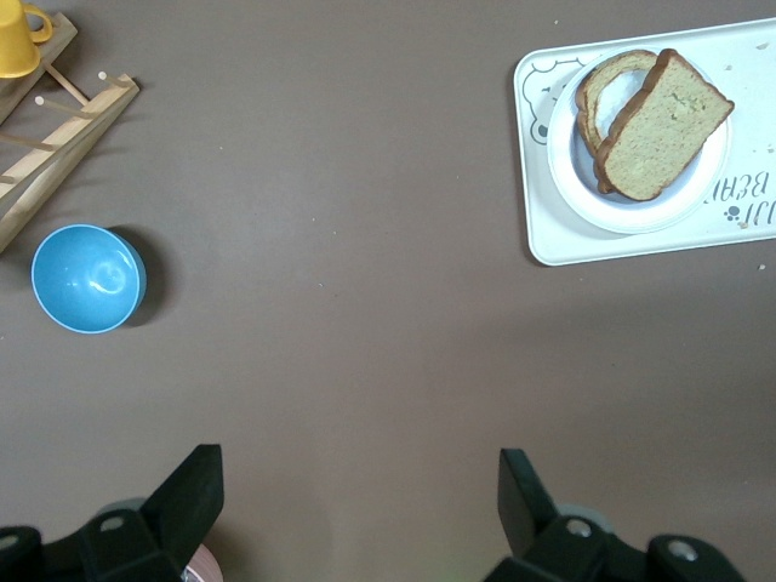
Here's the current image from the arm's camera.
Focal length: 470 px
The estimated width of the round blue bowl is 13.8 cm.
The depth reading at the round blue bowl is 61.7 cm.
